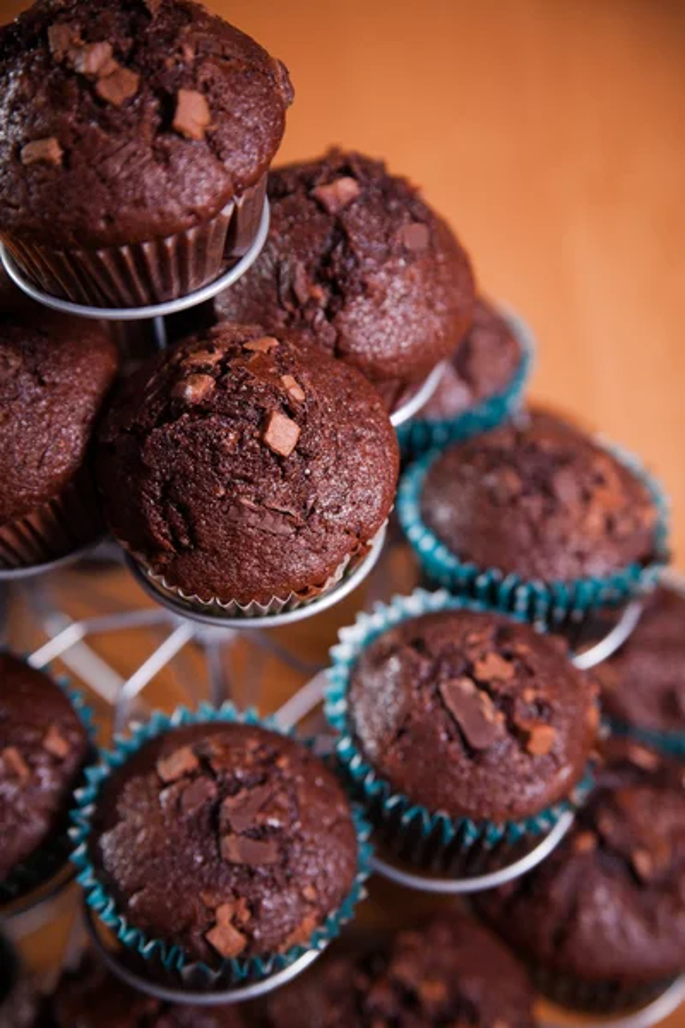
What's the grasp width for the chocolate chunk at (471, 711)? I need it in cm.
1.1 cm
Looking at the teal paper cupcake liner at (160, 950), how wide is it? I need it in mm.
71 mm
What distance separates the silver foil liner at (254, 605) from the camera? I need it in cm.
33.9 cm
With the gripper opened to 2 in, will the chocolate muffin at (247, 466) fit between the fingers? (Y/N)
N
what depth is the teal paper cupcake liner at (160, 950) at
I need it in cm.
35.5 cm
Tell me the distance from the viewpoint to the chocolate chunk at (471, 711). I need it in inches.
14.9 in
